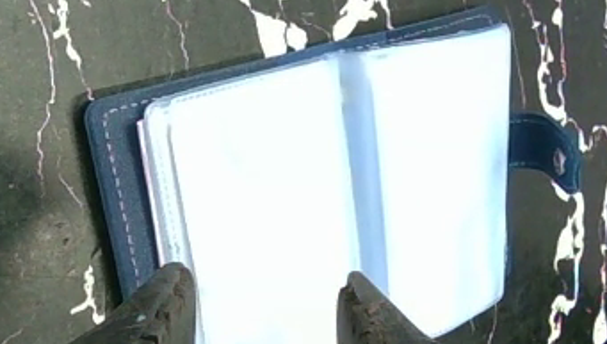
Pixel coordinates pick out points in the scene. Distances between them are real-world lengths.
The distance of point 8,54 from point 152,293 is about 7.4 cm.
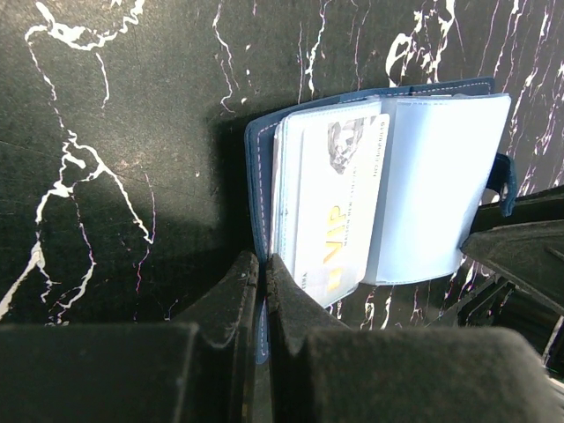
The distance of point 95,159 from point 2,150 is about 2.1 cm.
